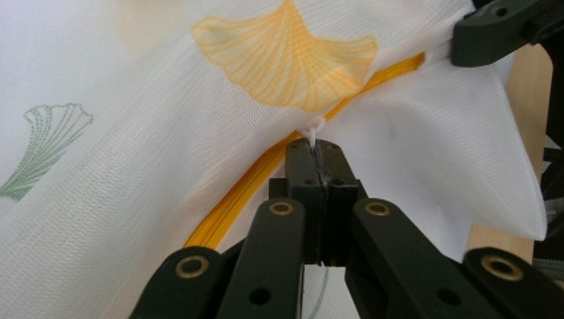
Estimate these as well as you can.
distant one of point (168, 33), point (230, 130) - point (168, 33)
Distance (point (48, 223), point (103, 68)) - 0.07 metres
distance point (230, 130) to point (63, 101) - 0.07 metres
